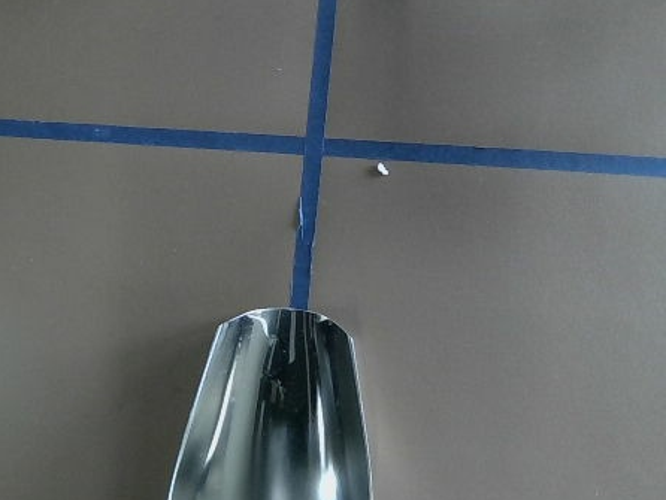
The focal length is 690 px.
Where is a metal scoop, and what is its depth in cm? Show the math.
Location: (269, 497)
Edges: (172, 479), (369, 479)
Size in pixels = 369 - 172 = 197 px
Real size ≈ 9.7 cm
Depth = focal length × real size / size in pixels = 690 × 9.7 / 197 = 34.0 cm
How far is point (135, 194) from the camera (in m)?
0.385
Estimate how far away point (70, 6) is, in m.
0.394
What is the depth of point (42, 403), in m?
0.384
